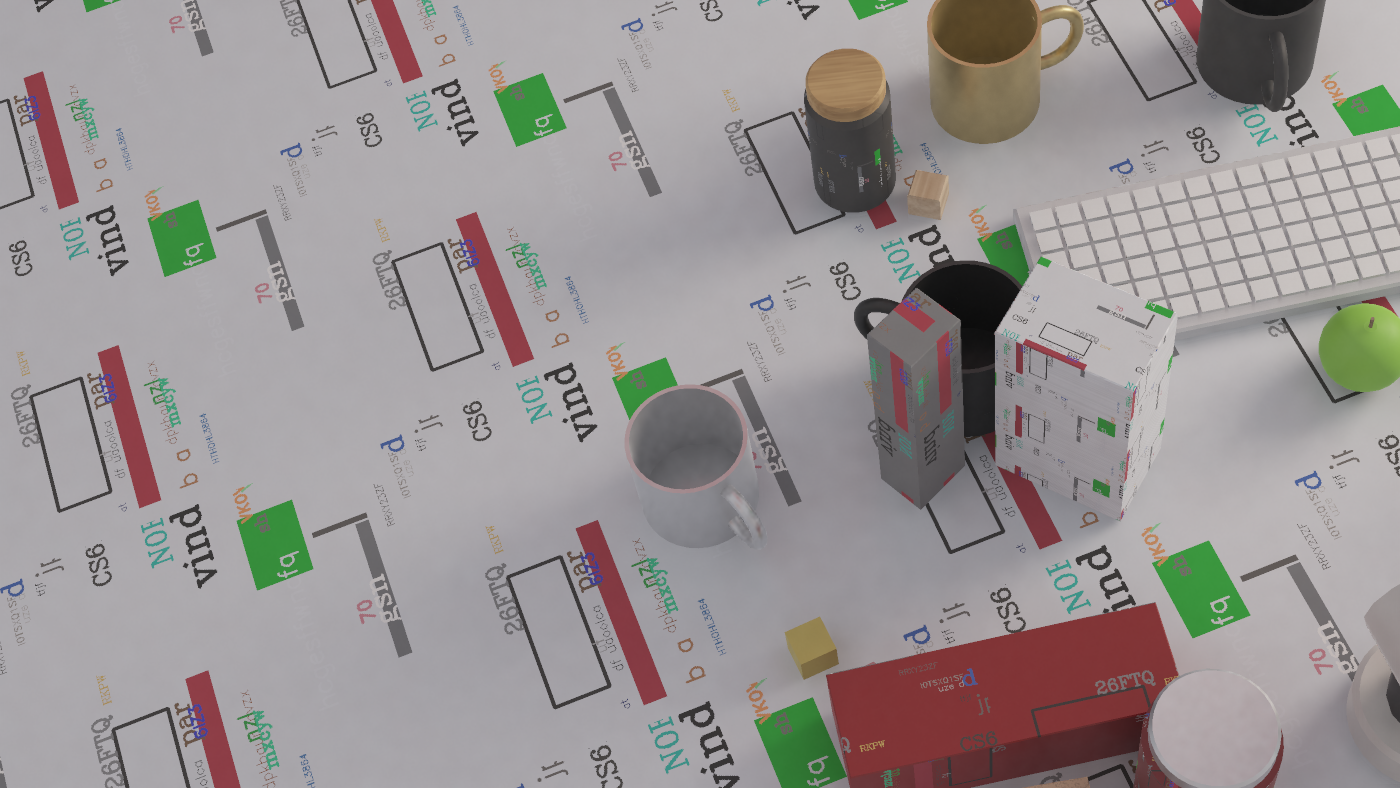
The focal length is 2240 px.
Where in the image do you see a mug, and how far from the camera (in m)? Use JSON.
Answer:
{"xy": [994, 88], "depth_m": 1.615}

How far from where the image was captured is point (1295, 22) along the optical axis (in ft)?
5.20

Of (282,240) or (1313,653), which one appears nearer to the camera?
(1313,653)

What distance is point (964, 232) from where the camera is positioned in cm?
163.5

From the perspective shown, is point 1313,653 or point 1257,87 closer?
point 1313,653

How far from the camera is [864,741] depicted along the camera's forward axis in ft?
4.53

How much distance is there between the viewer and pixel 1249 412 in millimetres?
1535

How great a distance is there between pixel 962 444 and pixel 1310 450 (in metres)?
0.24

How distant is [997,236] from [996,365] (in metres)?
0.23

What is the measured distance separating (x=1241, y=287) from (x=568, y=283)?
483mm

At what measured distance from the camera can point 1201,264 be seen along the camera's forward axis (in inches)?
62.15

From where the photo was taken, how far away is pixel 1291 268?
5.146 ft

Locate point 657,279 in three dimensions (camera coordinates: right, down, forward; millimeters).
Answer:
(-31, -84, 1646)

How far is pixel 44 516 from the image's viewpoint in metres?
1.61

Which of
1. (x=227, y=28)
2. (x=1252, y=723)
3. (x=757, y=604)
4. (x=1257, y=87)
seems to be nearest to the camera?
(x=1252, y=723)

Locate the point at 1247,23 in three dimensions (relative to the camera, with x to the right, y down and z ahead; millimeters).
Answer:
(388, -262, 1587)

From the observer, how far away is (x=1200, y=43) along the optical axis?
1660 millimetres

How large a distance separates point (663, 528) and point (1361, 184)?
0.56 meters
